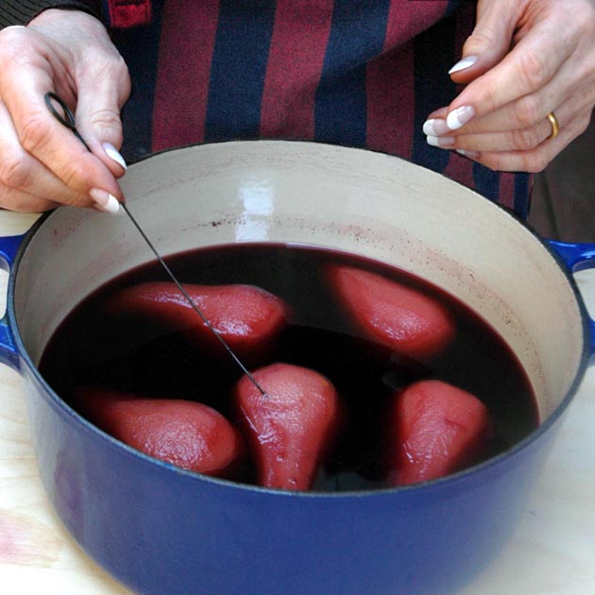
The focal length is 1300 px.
Query: Tell me the distance between the camera and the metal skewer near x=160, y=259. A rough figure will do. Tell me briefly.
Result: Approximately 669 millimeters.
